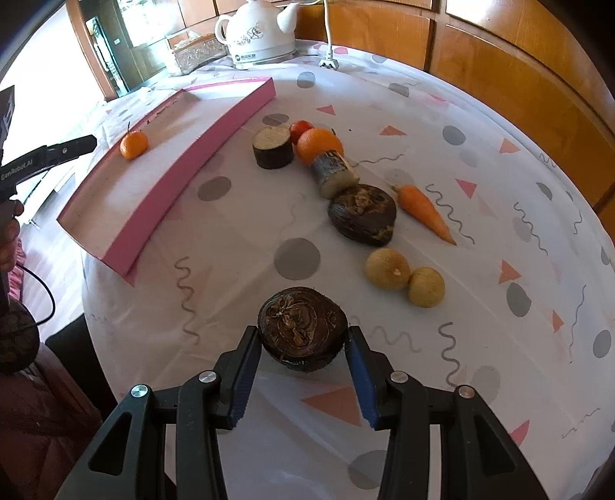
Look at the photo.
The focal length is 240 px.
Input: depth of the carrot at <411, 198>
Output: About 16.3 centimetres.
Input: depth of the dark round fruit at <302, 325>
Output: About 10.8 centimetres.
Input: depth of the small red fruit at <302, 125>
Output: About 19.1 centimetres.
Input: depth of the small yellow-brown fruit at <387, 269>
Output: About 13.4 centimetres.
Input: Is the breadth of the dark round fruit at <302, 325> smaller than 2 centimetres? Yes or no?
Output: no
